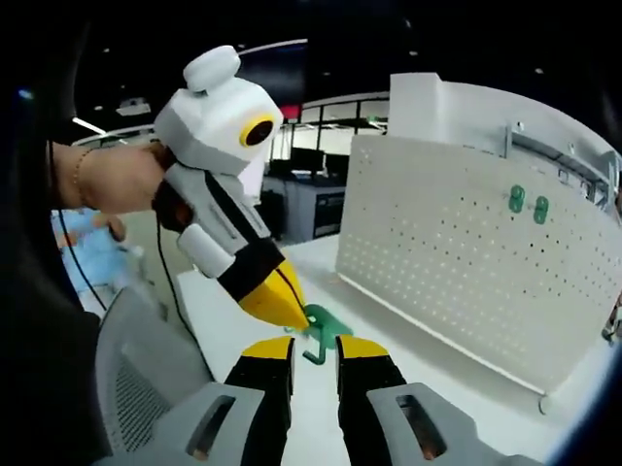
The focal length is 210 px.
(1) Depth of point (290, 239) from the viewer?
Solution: 2.760 metres.
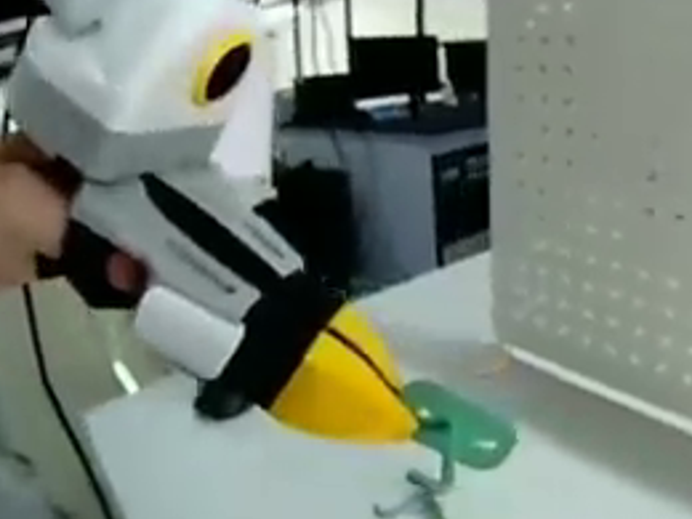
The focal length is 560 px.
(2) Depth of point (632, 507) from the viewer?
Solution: 0.327 metres.
